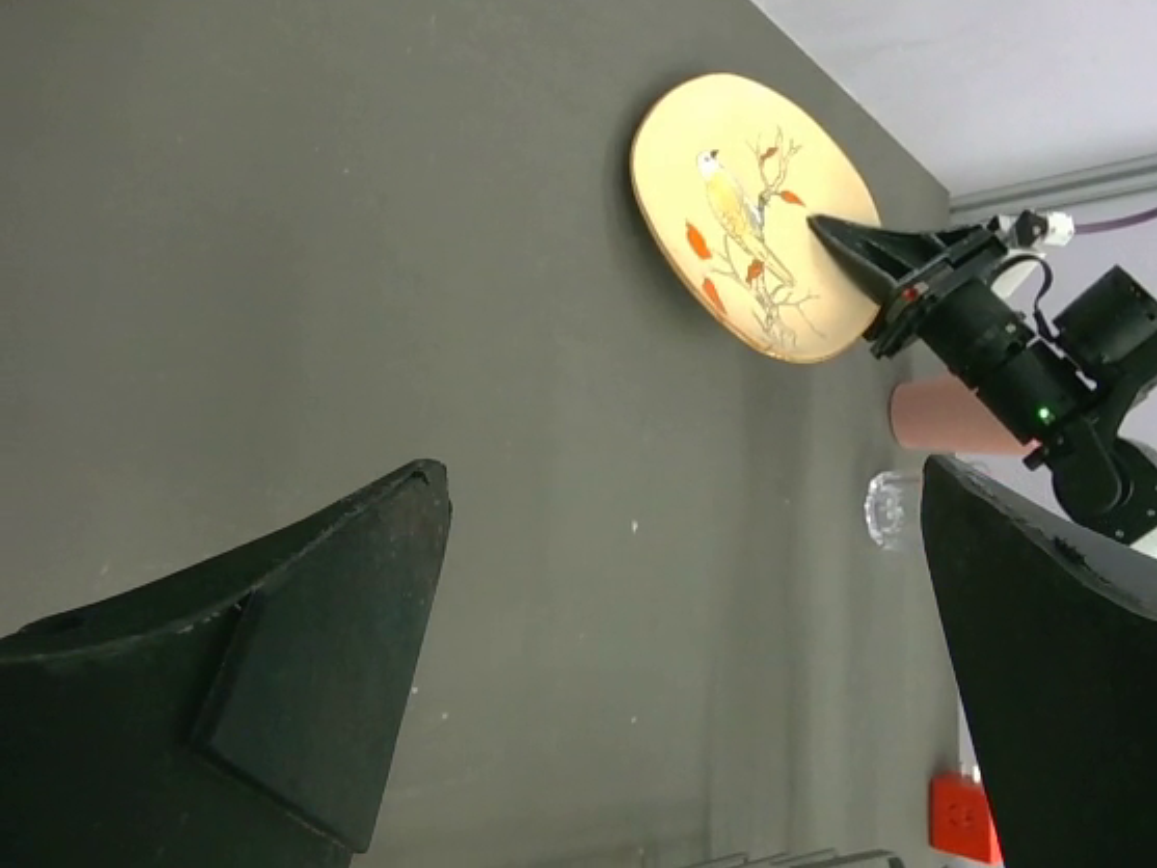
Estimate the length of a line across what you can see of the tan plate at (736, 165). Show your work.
Real size ≈ 20.5 cm
Opposite edges: (657, 102), (864, 326)
Size in pixels = √((864 - 657)² + (326 - 102)²) = 305 px
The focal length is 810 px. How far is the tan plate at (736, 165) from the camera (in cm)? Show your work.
Depth = focal length · real size / size in pixels = 810 · 20.5 / 305 = 54.4 cm
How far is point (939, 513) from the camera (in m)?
0.14
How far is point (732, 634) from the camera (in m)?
0.53
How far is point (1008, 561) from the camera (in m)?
0.11
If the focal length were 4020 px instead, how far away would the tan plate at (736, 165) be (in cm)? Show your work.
Depth = focal length · real size / size in pixels = 4020 · 20.5 / 305 = 270.2 cm
